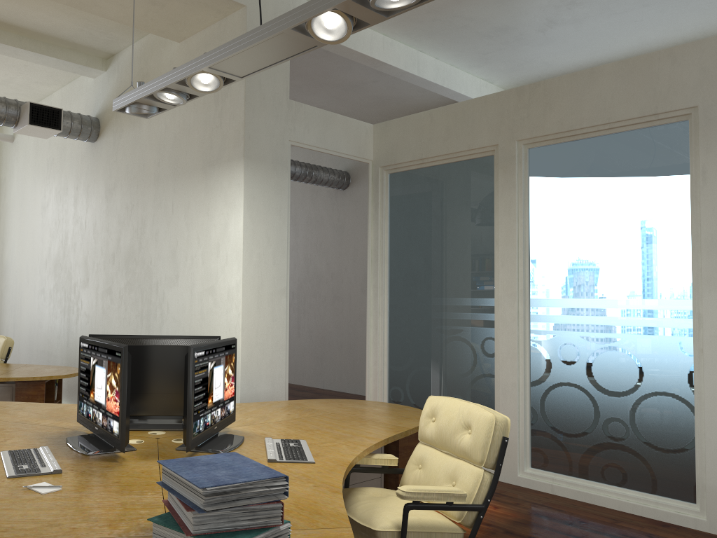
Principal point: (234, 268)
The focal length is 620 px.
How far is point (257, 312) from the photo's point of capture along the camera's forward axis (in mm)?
5510

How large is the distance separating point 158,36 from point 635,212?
189 inches

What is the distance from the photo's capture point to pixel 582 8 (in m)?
6.08

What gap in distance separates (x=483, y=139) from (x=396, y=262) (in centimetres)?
147

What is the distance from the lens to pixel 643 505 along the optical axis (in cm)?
452

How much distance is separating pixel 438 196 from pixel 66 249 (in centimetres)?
480

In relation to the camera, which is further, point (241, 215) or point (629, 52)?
point (629, 52)

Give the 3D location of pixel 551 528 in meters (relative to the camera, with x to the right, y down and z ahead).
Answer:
(2.16, 1.77, 4.24)

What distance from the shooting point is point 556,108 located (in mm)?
5135

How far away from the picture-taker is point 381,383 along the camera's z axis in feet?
21.0

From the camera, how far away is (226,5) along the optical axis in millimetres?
5539

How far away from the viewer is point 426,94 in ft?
28.4

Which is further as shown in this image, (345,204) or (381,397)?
(345,204)

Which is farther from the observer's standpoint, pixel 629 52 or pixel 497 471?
pixel 629 52

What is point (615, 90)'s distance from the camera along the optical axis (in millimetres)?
4794

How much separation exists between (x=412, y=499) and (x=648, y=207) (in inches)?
131

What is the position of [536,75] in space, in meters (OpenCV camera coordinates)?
(3.84, -2.46, 7.88)

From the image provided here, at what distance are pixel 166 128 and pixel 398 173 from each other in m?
2.45

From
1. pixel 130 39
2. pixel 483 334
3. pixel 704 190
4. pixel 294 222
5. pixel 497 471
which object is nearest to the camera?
pixel 497 471

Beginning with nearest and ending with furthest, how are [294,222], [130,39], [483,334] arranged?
[483,334] < [130,39] < [294,222]

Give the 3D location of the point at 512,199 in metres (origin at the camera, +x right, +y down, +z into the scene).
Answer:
(2.41, -0.60, 5.38)

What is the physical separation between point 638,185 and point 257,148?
3.02 meters

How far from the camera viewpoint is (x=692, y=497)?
435cm
